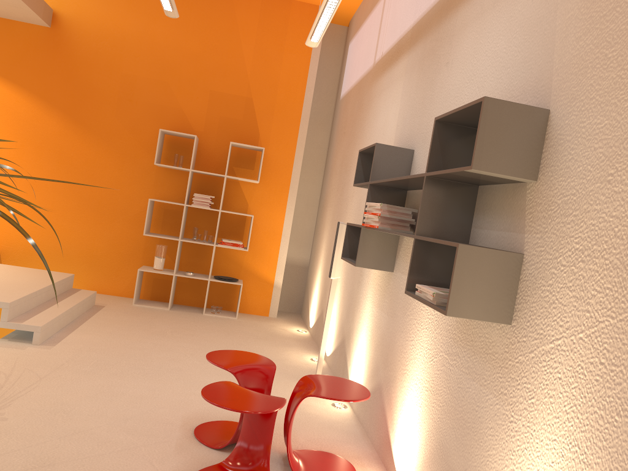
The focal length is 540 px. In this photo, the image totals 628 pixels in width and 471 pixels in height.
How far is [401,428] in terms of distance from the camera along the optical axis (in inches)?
114

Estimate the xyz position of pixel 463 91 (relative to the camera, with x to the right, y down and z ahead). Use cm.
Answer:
(77, -74, 279)

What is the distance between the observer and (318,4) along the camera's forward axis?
21.6ft

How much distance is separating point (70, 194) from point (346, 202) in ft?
10.9

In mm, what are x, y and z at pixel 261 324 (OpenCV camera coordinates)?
(-603, 1019, 6252)

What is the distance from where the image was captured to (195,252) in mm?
6569

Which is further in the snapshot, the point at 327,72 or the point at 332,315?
the point at 327,72

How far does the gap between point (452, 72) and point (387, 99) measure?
1.37 meters

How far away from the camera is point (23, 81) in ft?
20.3

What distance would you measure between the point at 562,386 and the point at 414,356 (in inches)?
49.9

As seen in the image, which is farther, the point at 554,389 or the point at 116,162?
the point at 116,162

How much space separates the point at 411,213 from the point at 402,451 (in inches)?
53.2

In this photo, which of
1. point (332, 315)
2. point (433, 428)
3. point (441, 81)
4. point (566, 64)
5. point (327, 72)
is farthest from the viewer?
point (327, 72)

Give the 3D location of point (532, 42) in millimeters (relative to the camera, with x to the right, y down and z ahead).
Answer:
(866, -766, 2159)

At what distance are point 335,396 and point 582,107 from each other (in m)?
1.75

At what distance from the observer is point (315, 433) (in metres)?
3.37

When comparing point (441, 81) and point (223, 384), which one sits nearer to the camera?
point (223, 384)

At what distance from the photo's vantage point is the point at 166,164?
21.2 ft

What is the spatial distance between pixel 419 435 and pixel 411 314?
0.65 m

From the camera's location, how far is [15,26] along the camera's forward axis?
20.1 ft

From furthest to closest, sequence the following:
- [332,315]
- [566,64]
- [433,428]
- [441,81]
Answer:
1. [332,315]
2. [441,81]
3. [433,428]
4. [566,64]

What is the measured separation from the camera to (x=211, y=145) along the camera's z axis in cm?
652

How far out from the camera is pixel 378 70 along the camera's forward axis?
4855mm
